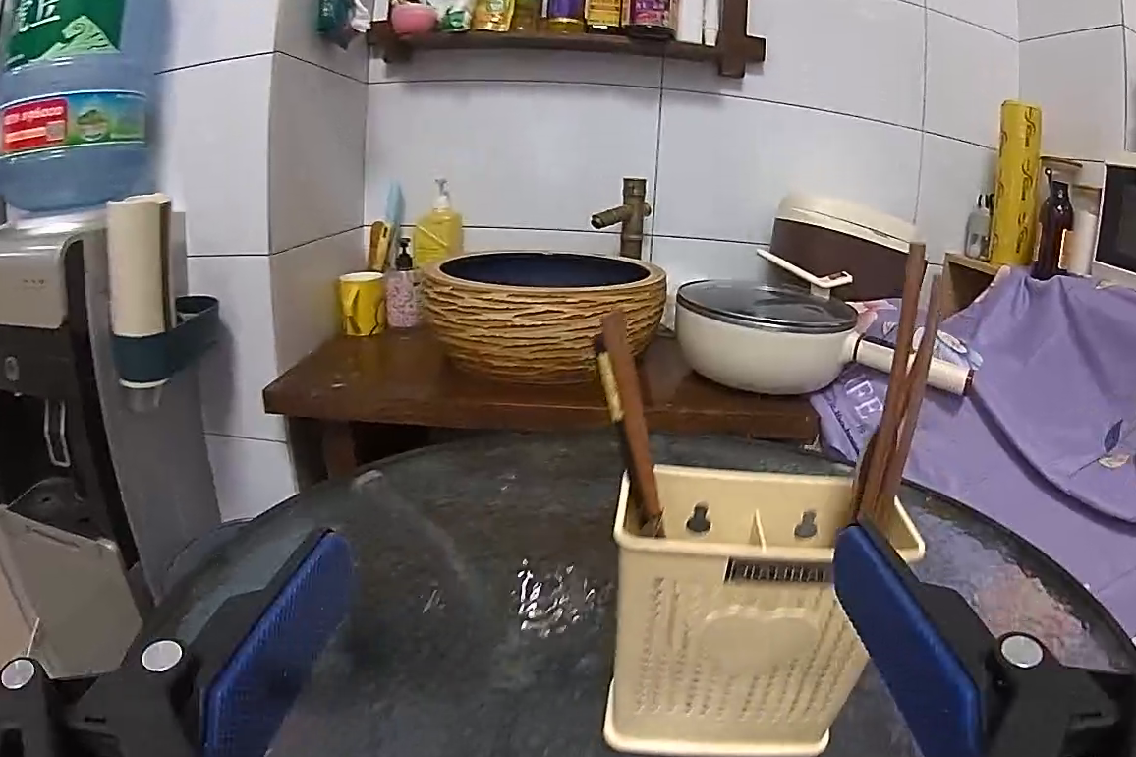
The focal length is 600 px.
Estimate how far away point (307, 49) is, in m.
0.782
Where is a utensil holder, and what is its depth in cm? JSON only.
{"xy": [729, 638], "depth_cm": 25.4}
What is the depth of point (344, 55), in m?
0.934
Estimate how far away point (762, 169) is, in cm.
115.3
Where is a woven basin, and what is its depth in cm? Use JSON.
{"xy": [542, 319], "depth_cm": 78.4}
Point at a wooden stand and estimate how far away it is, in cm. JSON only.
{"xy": [538, 397], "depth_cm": 81.1}
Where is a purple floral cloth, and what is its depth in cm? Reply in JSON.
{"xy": [1078, 402], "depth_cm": 70.3}
